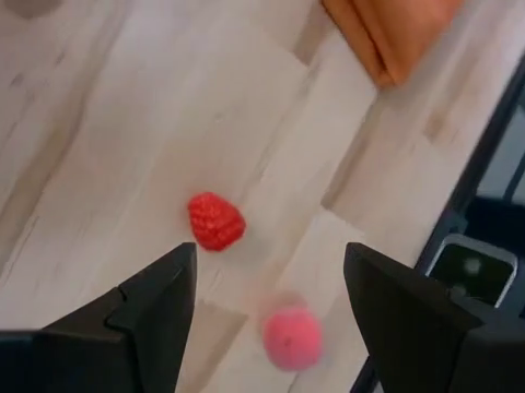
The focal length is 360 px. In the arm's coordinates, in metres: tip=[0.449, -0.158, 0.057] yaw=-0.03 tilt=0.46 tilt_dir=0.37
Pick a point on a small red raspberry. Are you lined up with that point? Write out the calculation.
Small red raspberry: pixel (217, 219)
Spot straight below the gripper: (221, 225)
Gap right in the image: about -0.001 m
Gap up in the image: about 0.002 m
Image right, in the arm's axes = (cos(yaw), sin(yaw)) = (cos(-0.03), sin(-0.03)) = (1.000, -0.030)
Image up, in the arm's axes = (-sin(yaw), cos(yaw)) = (0.030, 1.000)
Move = gap right * image right + gap up * image up = -0.001 * (1.000, -0.030) + 0.002 * (0.030, 1.000) = (-0.001, 0.002) m
Target = tip + move = (0.449, -0.158) + (-0.001, 0.002) = (0.448, -0.156) m
Distance to move = sqrt((-0.001)^2 + 0.002^2) = 0.002 m
Lined up (within 0.02 m)? 0.002 < 0.02, so yes
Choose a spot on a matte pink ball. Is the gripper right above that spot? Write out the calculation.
Matte pink ball: pixel (292, 336)
Spot straight below the gripper: (221, 225)
Gap right in the image: about 0.038 m
Gap up in the image: about -0.062 m
Image right, in the arm's axes = (cos(yaw), sin(yaw)) = (cos(-0.03), sin(-0.03)) = (1.000, -0.030)
Image up, in the arm's axes = (-sin(yaw), cos(yaw)) = (0.030, 1.000)
Move = gap right * image right + gap up * image up = 0.038 * (1.000, -0.030) + (-0.062) * (0.030, 1.000) = (0.036, -0.063) m
Target = tip + move = (0.449, -0.158) + (0.036, -0.063) = (0.485, -0.221) m
Distance to move = sqrt(0.036^2 + (-0.063)^2) = 0.073 m
Lined up (within 0.02 m)? 0.073 >= 0.02, so no
